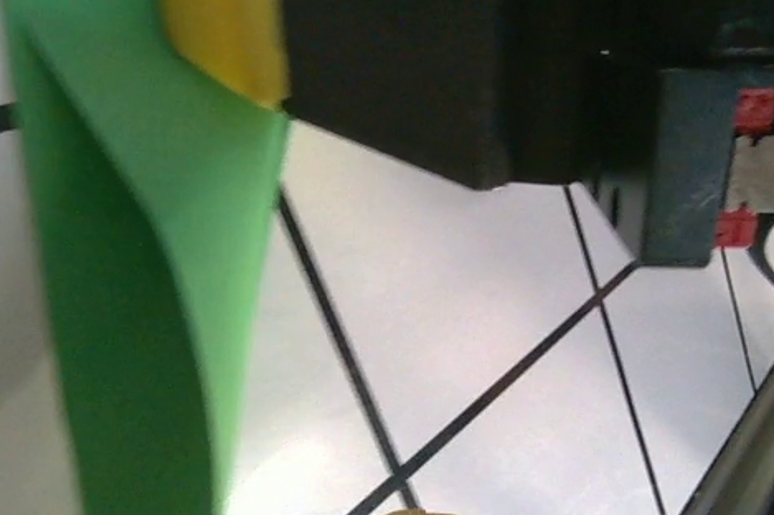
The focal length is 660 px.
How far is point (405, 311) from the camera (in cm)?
16.0
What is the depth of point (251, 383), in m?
0.13
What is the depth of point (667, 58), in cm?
7.8
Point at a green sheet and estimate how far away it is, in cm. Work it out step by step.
Location: (154, 165)
Edges: (46, 293), (262, 258)
Size in the image = sqrt((262 - 46)^2 + (293 - 258)^2) = 219 px
Real size: about 4.0 cm
Depth = focal length * real size / size in the image = 660 * 4.0 / 219 = 12.1 cm
